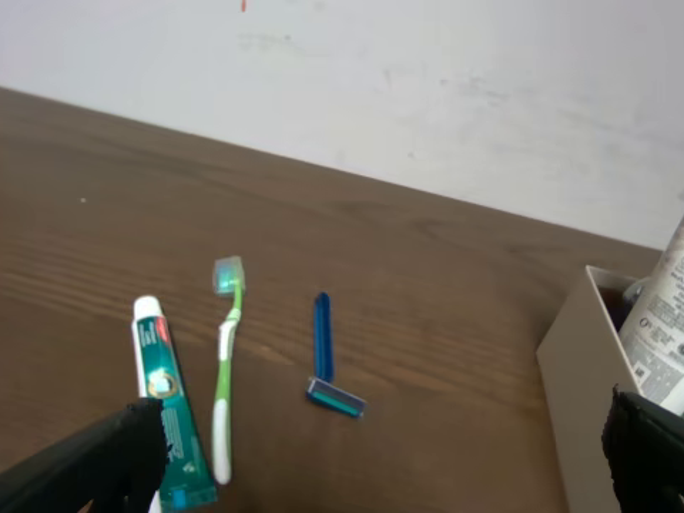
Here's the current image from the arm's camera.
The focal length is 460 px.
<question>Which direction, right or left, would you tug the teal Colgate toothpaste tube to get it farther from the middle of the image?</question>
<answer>left</answer>
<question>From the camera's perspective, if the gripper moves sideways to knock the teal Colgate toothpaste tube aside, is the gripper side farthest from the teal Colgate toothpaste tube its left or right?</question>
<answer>right</answer>
